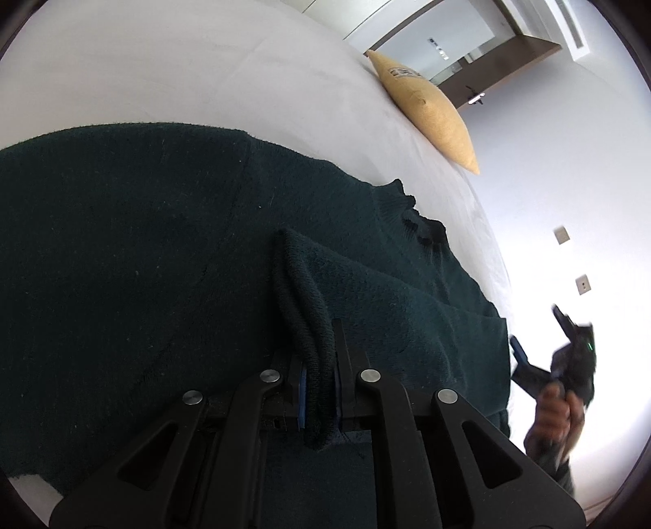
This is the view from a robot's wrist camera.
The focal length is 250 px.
1. I need to know if the ruffled collar at x=423, y=228 is closer than 20 inches to the camera.
A. Yes B. No
A
2. Along the viewing direction, how far away is the dark green knit sweater at x=143, y=265?
A. 2 inches B. 4 inches C. 8 inches D. 1 inch
B
3. How far apart, point to point, are the dark green knit sweater at x=143, y=265 and the yellow pillow at x=427, y=110?
A. 29 inches B. 58 inches
A
4. Camera distance of the yellow pillow at x=427, y=110?
A. 22 inches B. 45 inches
A
5. I need to know: is pixel x=323, y=178 nearer the camera than pixel x=363, y=86 is?
A. Yes B. No
A
